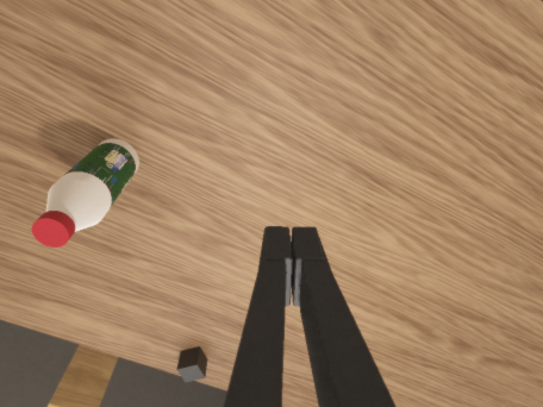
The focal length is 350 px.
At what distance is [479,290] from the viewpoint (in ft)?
1.89

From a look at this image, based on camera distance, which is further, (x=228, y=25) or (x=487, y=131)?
(x=487, y=131)

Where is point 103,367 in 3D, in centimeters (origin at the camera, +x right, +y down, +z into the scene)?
(-73.2, 71.0, 149.8)

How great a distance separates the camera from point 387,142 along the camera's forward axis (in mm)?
440

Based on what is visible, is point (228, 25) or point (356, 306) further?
point (356, 306)

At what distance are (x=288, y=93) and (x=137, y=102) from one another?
0.583ft

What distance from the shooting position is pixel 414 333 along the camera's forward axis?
0.62 m

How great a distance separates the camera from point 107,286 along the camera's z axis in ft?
1.75

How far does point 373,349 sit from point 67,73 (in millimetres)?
634

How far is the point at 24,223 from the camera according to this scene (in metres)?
0.47

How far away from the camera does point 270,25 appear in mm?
368

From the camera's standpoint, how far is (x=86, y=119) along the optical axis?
1.334 ft

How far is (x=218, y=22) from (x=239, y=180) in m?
0.19

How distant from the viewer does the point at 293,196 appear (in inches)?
18.59

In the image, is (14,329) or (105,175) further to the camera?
(14,329)

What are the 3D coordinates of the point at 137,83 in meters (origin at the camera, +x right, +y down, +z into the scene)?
(-0.153, -0.137, 0.390)

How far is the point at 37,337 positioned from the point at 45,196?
169.1 centimetres
